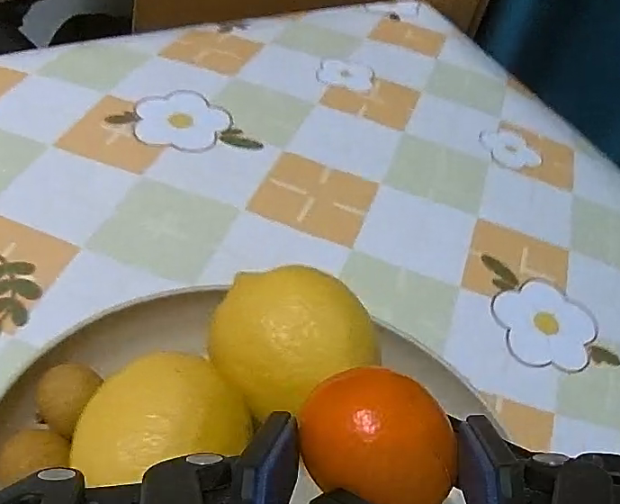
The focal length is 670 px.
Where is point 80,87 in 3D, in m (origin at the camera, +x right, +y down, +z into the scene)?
(-0.138, -0.098, 0.379)

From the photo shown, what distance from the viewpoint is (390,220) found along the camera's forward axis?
0.346 m

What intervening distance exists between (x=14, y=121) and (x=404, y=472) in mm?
301

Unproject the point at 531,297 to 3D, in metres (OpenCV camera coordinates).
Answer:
(0.111, 0.023, 0.326)

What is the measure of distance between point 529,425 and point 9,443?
0.679 ft

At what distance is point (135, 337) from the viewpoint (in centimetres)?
24.6

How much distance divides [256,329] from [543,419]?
0.464ft

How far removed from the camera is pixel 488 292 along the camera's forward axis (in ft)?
1.060

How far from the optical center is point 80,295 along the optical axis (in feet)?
0.907

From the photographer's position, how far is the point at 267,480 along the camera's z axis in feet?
0.379

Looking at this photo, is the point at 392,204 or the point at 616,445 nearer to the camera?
the point at 616,445

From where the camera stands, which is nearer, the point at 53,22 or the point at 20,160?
the point at 20,160

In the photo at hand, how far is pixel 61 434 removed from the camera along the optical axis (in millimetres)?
205

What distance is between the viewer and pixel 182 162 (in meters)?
0.348

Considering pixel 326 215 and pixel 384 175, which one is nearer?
pixel 326 215

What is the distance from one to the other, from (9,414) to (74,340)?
3.7cm

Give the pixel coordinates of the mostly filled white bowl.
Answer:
(424, 373)

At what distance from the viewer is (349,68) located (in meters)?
0.449

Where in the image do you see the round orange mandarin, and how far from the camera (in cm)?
[378,442], 14.9 cm
